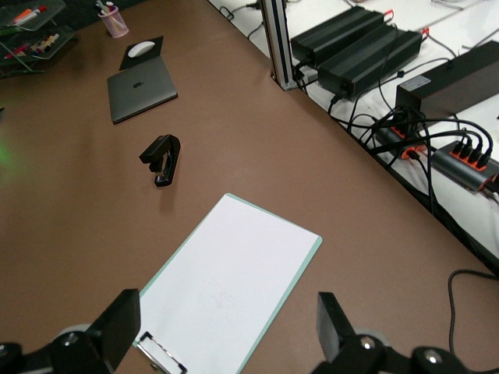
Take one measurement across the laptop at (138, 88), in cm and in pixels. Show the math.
Physical size ≈ 21.2 cm
Endpoints: (109, 101), (169, 75)
Size in the image = √((169 - 109)² + (101 - 75)²) = 65 px
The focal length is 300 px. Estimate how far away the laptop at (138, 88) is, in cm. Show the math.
Distance from the camera = focal length × physical size / size in the image = 300 × 21.2 / 65 = 97.8 cm
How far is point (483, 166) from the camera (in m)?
0.50
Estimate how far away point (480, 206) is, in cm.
49.0
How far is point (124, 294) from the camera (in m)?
0.14
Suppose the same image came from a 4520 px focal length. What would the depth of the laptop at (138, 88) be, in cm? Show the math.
Distance from the camera = focal length × physical size / size in the image = 4520 × 21.2 / 65 = 1474.2 cm
